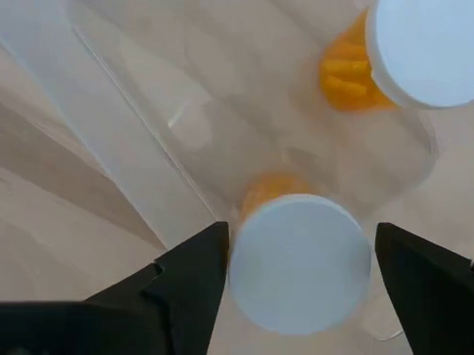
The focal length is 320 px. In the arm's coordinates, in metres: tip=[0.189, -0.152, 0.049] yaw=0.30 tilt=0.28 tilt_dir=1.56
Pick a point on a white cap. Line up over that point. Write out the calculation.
White cap: pixel (298, 261)
Where the gripper would land: (307, 234)
Offset right in the image ≈ -0.005 m
Offset up in the image ≈ -0.005 m
Image right, in the arm's axes = (cos(yaw), sin(yaw)) = (cos(0.30), sin(0.30)) = (0.955, 0.296)
Image up, in the arm's axes = (-sin(yaw), cos(yaw)) = (-0.296, 0.955)
Move = offset right * image right + offset up * image up = -0.005 * (0.955, 0.296) + (-0.005) * (-0.296, 0.955) = (-0.003, -0.006) m
Goal = tip + move = (0.189, -0.152) + (-0.003, -0.006) = (0.186, -0.158) m
Length of the move = sqrt((-0.003)^2 + (-0.006)^2) = 0.007 m
Lined up before the move (within 0.02 m)? 0.007 < 0.02, so yes
